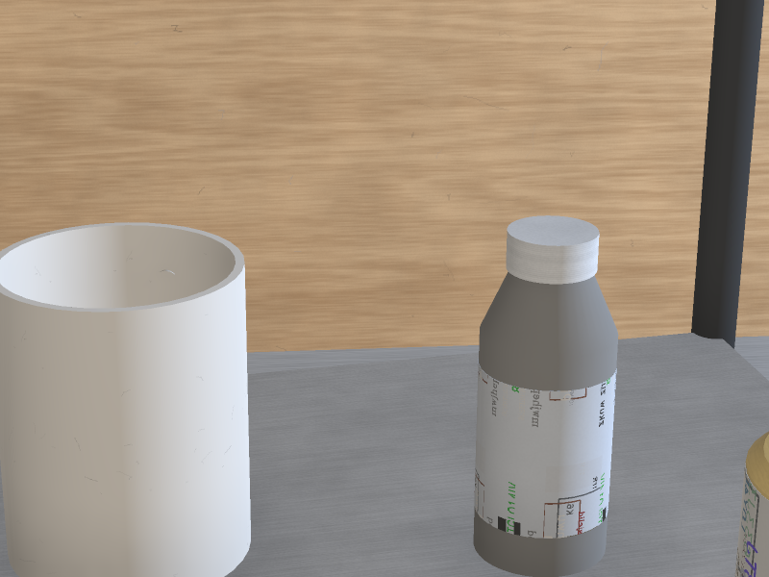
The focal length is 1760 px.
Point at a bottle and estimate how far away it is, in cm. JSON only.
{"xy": [545, 405], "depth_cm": 57.2}
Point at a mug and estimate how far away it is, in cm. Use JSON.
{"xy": [124, 403], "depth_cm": 55.1}
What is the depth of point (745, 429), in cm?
70.4
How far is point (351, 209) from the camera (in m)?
1.113
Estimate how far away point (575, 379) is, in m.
0.570
